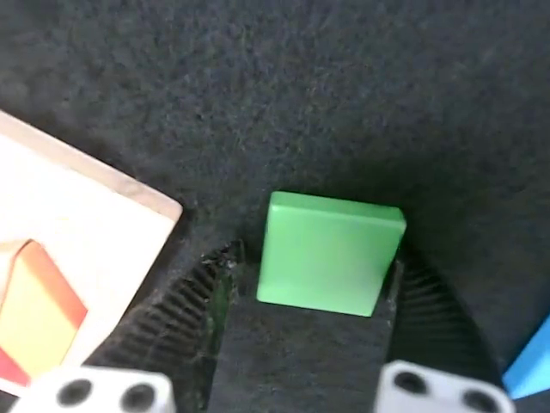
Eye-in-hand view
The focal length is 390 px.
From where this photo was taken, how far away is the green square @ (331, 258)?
10.7 centimetres.
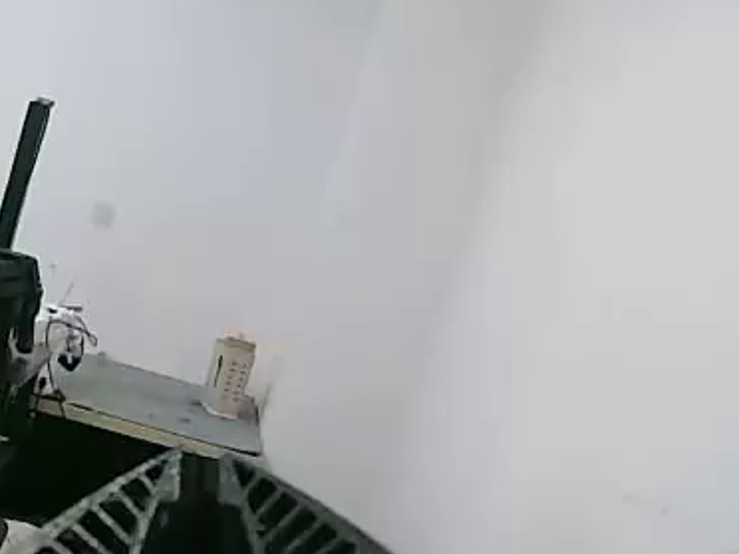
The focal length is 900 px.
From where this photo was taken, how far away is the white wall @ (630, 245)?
117.3 centimetres.
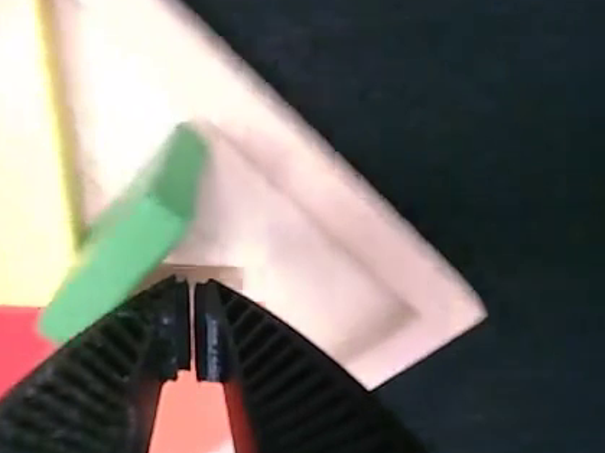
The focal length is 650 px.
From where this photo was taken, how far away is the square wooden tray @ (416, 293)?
14.9 centimetres.
